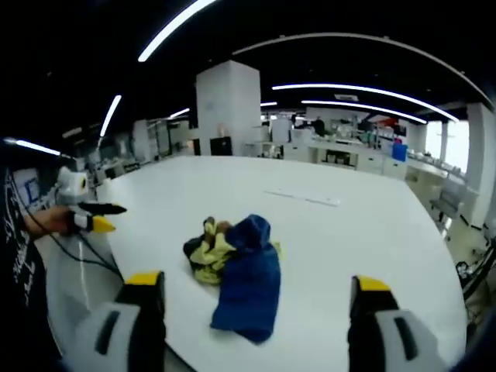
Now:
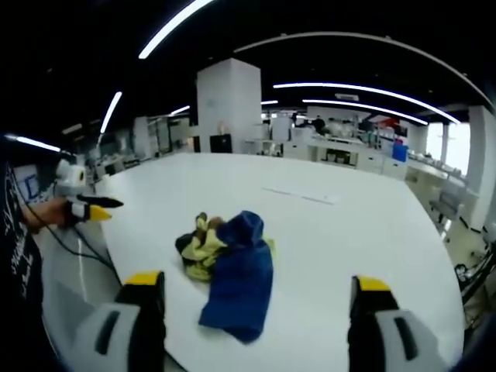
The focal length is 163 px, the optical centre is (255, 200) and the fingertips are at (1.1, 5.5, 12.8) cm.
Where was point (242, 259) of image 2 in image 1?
[250, 262]
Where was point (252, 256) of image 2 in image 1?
[260, 260]
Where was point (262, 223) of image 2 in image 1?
[269, 226]
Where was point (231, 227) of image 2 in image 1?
[239, 231]
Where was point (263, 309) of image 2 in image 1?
[273, 311]
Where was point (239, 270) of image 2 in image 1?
[248, 274]
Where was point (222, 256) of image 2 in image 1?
[231, 259]
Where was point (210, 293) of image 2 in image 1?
[220, 296]
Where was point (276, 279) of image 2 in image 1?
[283, 282]
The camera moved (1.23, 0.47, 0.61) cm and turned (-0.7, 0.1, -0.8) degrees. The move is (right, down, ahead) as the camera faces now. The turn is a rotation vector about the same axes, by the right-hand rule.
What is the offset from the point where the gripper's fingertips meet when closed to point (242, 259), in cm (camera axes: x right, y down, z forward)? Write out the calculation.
In image 1: (250, 262)
Lens distortion: small
With the camera's turn undone = (250, 262) rotated by (0.7, -0.1, 0.8) degrees = (249, 260)
Shift in x = 249 - 242 = 7 px, too small to triangulate
Estimated depth ≈ 25.9 cm
Right of the camera ≈ -2.2 cm
Down from the camera ≈ 9.9 cm
From the fingertips = (right, down, depth) - fingertips = (-2.2, 9.9, 25.9) - (1.1, 5.5, 12.8) = (-3.3, 4.4, 13.1) cm
Would closing now pinch that exact spot? no
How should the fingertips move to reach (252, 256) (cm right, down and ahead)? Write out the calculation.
In image 1: (260, 260)
Lens distortion: small
With the camera's turn undone = (260, 260) rotated by (0.7, -0.1, 0.8) degrees = (259, 258)
Shift in x = 259 - 252 = 7 px, too small to triangulate
Estimated depth ≈ 26.6 cm
Right of the camera ≈ -0.5 cm
Down from the camera ≈ 9.7 cm
From the fingertips = (right, down, depth) - fingertips = (-0.5, 9.7, 26.6) - (1.1, 5.5, 12.8) = (-1.6, 4.2, 13.8) cm
Would closing now pinch that exact spot? no
